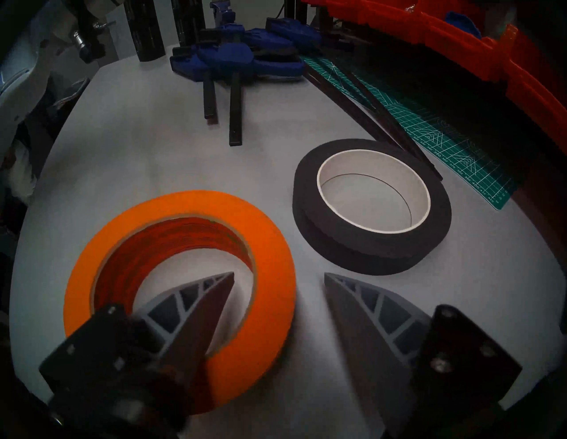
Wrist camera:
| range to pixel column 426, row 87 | 30.5 cm |
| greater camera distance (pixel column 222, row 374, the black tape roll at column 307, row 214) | The black tape roll at column 307, row 214 |
